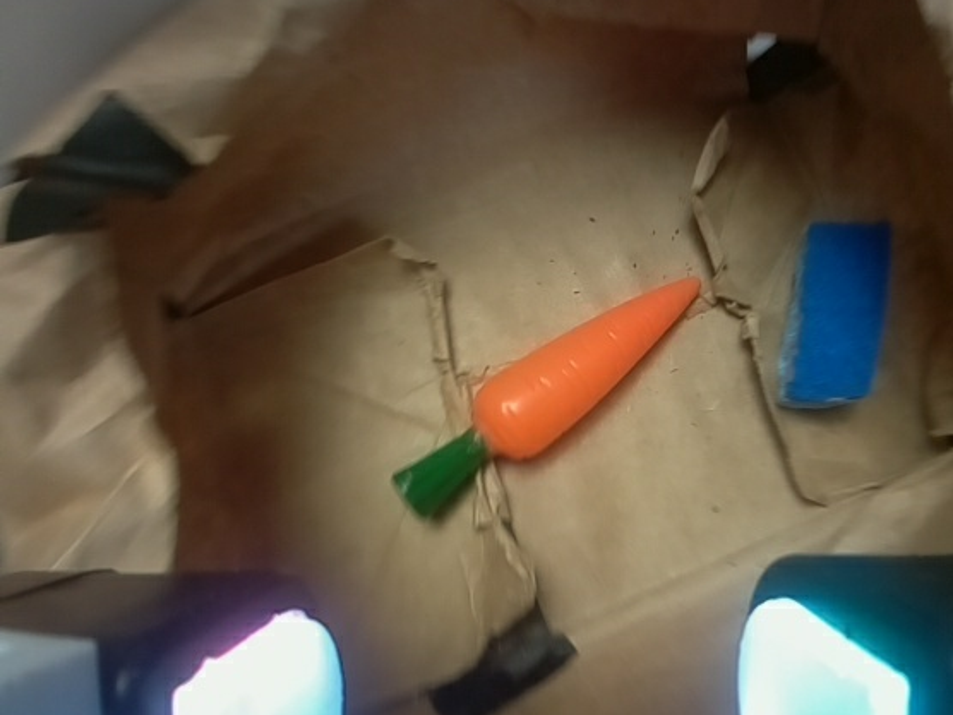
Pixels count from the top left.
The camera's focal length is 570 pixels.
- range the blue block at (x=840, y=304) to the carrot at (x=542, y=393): 10 centimetres
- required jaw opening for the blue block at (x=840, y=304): 3 centimetres
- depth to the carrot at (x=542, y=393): 18 centimetres
